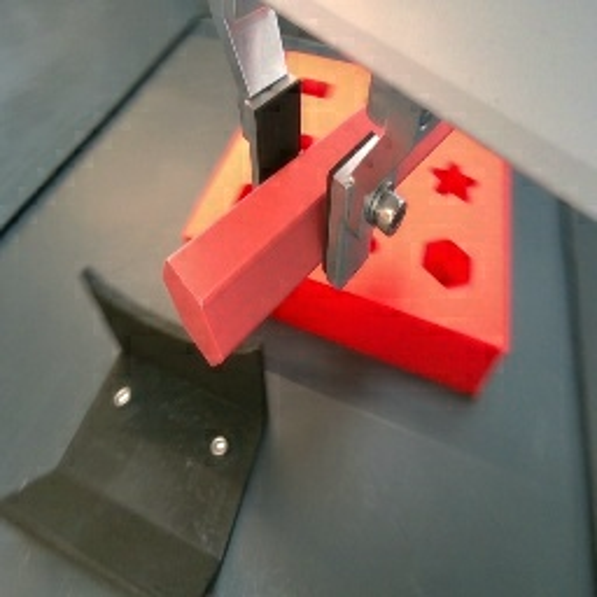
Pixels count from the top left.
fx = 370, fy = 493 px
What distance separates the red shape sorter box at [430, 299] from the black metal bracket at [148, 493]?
The distance of the red shape sorter box at [430, 299] from the black metal bracket at [148, 493] is about 205 millimeters.
